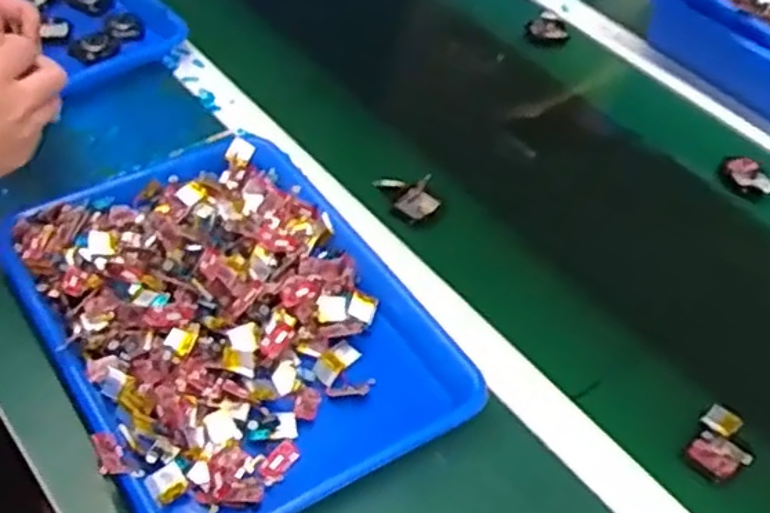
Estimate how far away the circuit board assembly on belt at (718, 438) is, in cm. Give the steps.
Edges: (698, 421), (752, 463)
Physical size ≈ 4.8 cm
Size in the image = √((752 − 698)² + (463 − 421)²) = 68 px
Focal length ≈ 820 px
Distance from the camera = focal length × physical size ÷ size in the image = 820 × 4.8 ÷ 68 = 57.9 cm
